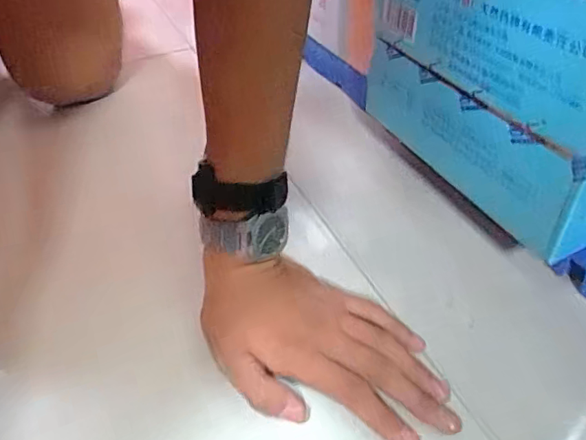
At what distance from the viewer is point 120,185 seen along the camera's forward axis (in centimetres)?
52.3

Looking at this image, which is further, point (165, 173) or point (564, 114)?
point (165, 173)

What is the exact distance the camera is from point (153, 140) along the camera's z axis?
58.8cm

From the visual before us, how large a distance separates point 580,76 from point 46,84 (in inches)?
22.22

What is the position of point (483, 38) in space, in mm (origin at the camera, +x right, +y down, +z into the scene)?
(126, -119, 313)

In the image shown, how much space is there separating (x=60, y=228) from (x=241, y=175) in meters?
0.233

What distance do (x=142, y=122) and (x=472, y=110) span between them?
0.422m

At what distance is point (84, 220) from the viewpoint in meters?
0.483

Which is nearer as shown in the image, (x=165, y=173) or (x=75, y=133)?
(x=165, y=173)

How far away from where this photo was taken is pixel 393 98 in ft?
1.422

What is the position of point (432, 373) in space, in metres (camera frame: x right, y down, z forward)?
(0.095, 0.102, 0.338)

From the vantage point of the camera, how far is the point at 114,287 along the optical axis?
1.375 feet

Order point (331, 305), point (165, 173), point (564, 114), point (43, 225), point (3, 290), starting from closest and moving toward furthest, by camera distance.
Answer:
point (564, 114) < point (331, 305) < point (3, 290) < point (43, 225) < point (165, 173)

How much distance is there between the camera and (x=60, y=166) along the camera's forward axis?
554 millimetres

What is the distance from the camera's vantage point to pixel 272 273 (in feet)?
1.233

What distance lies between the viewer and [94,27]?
0.593m

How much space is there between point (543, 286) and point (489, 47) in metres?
0.198

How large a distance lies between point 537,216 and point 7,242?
17.24 inches

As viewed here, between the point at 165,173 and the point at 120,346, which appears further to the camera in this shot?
the point at 165,173

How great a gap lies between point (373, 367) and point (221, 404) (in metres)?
0.105

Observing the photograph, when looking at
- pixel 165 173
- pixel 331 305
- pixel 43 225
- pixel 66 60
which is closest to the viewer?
pixel 331 305

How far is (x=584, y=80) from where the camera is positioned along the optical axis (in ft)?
0.842

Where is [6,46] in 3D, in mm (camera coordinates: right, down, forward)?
(-324, -198, 578)
